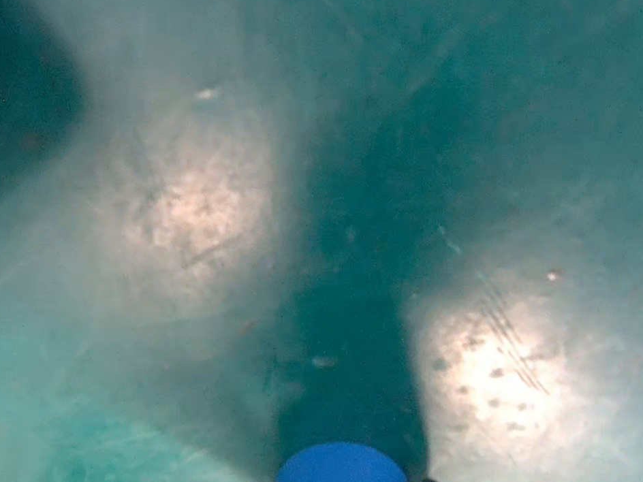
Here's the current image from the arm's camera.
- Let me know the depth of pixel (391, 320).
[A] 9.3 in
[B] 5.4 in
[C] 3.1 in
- C
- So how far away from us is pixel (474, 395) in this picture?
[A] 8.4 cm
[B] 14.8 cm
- A
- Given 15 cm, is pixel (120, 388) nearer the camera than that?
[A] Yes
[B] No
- A
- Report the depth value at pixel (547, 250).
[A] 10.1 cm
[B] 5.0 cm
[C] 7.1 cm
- C
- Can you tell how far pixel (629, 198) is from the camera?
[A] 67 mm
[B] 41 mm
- A
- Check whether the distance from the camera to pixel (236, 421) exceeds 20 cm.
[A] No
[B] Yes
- A
